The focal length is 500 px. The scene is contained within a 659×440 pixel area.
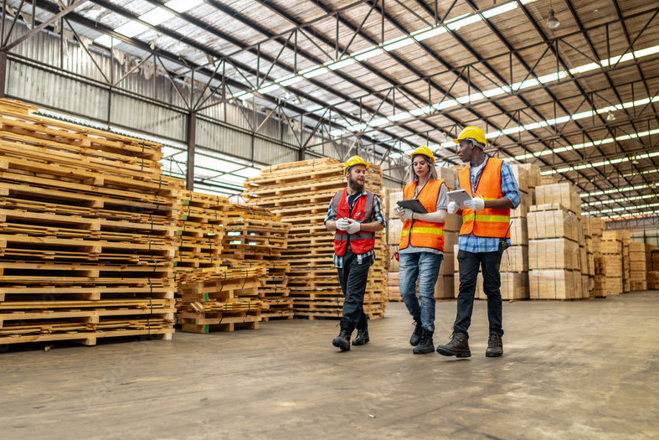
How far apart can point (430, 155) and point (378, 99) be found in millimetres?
16193

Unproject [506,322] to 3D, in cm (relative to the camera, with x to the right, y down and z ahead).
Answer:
(287, 166, 798)

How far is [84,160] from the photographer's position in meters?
5.55

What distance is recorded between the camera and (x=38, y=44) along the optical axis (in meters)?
14.1

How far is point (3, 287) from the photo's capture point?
505 cm

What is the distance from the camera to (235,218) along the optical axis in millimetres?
8860

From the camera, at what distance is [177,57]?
16.5 meters

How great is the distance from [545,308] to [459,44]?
365 inches

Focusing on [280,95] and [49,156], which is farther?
[280,95]

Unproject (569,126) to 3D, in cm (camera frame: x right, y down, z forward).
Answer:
(1143, -446, 2328)

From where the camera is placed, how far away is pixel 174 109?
17.4 m

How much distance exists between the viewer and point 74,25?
1437 cm

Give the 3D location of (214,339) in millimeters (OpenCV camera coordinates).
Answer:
(-1417, 1473, 6176)

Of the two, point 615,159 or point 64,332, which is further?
point 615,159

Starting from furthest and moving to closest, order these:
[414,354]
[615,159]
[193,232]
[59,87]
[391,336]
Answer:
[615,159]
[59,87]
[193,232]
[391,336]
[414,354]

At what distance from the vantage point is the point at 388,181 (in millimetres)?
27990

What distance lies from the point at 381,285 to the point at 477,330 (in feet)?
10.6

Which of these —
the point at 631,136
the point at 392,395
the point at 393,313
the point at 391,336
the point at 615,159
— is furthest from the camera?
the point at 615,159

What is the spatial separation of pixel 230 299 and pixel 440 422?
5.21 m

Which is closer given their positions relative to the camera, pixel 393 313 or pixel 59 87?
pixel 393 313

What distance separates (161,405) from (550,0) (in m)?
14.8

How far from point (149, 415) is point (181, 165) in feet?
68.4

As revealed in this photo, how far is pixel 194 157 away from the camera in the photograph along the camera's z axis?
19531 millimetres
